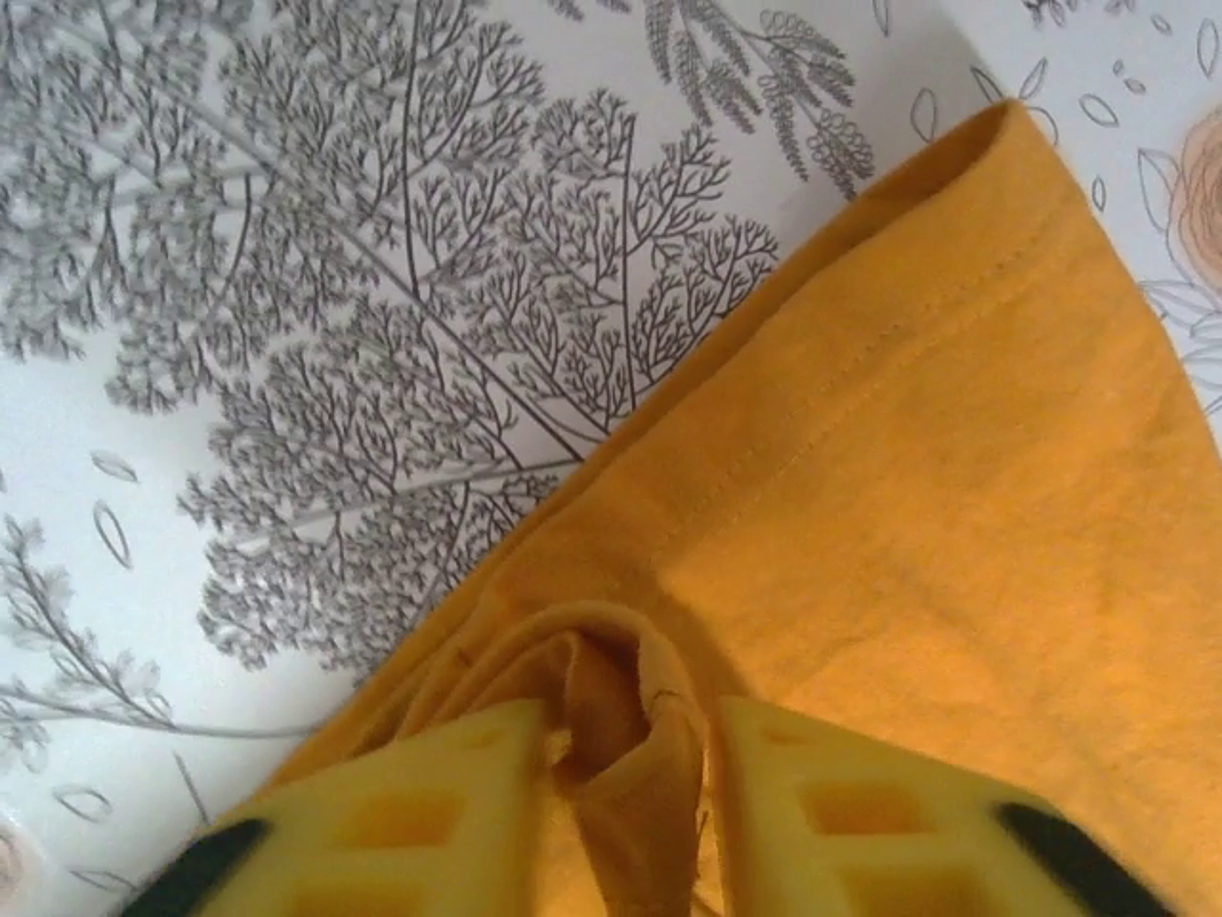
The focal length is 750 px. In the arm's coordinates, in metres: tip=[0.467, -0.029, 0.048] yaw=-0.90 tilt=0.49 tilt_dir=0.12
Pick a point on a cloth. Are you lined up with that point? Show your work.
Cloth: at (909, 514)
Where the gripper would land: (631, 732)
Offset right in the image ≈ 0.053 m
Offset up in the image ≈ 0.024 m
Image right, in the arm's axes = (cos(yaw), sin(yaw)) = (cos(-0.90), sin(-0.90)) = (0.622, -0.783)
Image up, in the arm's axes = (-sin(yaw), cos(yaw)) = (0.783, 0.622)
Move = offset right × image right + offset up × image up = 0.053 × (0.622, -0.783) + 0.024 × (0.783, 0.622) = (0.052, -0.027) m
Target = tip + move = (0.467, -0.029) + (0.052, -0.027) = (0.519, -0.056) m
Length of the move = √(0.052² + (-0.027)²) = 0.059 m
Lined up (within 0.02 m)? 0.059 ≥ 0.02, so no
